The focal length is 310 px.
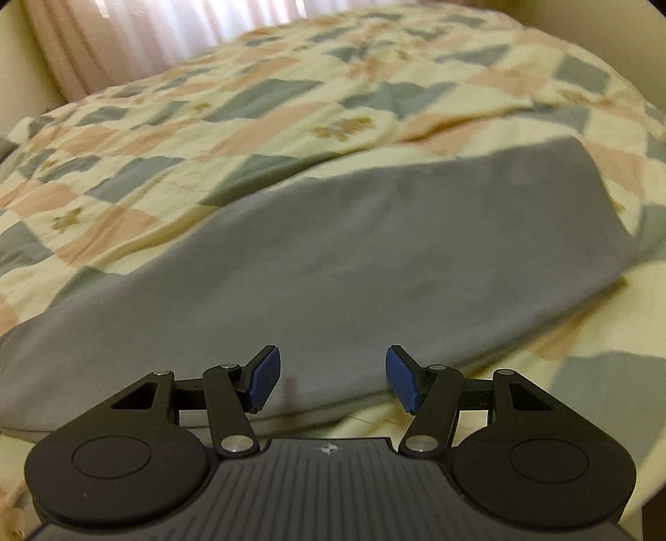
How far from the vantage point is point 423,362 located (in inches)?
6.93

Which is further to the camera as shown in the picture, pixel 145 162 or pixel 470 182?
pixel 145 162

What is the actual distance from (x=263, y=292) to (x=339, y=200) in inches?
3.78

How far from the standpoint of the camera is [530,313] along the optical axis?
17.5 cm

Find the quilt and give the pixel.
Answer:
(175, 137)

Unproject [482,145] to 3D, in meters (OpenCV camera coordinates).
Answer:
(0.181, -0.161, 0.313)

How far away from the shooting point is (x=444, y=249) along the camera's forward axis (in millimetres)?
213

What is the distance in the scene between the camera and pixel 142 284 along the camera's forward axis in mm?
248

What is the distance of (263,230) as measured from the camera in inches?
9.60

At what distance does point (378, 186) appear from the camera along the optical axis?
249mm

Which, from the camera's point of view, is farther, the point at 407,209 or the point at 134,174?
the point at 134,174

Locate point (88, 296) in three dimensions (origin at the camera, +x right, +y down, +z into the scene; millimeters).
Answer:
(-266, 18, 264)

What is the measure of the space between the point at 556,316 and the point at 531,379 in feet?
0.157

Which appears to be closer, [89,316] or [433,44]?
[89,316]

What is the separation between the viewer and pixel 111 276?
0.286m

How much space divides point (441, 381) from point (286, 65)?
2.188 feet

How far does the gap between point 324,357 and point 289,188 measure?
14.9 centimetres

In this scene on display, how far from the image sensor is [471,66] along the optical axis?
45.2cm

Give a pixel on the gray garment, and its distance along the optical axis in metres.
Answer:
[333, 258], 0.225 metres
